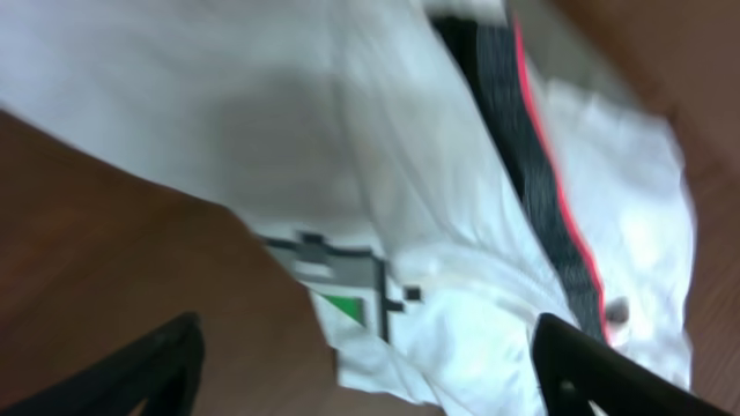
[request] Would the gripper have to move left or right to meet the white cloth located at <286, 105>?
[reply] Left, no doubt.
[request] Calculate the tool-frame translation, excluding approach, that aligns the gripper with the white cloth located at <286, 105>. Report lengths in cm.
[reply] It's 5.3 centimetres to the left and 3.0 centimetres up in the gripper's frame.
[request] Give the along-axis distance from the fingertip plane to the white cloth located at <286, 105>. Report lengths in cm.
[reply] Something like 17.3 centimetres.
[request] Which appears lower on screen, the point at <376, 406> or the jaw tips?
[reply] In the picture, the point at <376, 406> appears lower than the jaw tips.
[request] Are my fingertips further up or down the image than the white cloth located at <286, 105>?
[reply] In the image, the fingertips appear further down.
